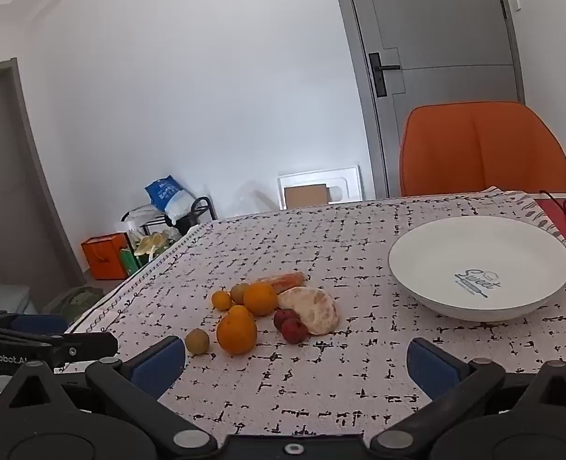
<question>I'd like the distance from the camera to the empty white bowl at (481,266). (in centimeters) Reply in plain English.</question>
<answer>The z-distance from the camera to the empty white bowl at (481,266) is 35.1 cm.</answer>
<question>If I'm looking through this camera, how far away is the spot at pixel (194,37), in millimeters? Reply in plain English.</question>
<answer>The camera is separated from the spot at pixel (194,37) by 1768 mm.</answer>
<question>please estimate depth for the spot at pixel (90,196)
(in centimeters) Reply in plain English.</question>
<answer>The distance between the lens and the spot at pixel (90,196) is 242.4 cm.</answer>
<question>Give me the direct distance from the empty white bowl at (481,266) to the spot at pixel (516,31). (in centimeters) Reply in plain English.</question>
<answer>distance from the empty white bowl at (481,266) to the spot at pixel (516,31) is roughly 167.2 cm</answer>
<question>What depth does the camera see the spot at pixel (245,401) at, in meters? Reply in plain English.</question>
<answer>The spot at pixel (245,401) sits 0.261 m from the camera.</answer>
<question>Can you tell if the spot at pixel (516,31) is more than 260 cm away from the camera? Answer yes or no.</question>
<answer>no</answer>
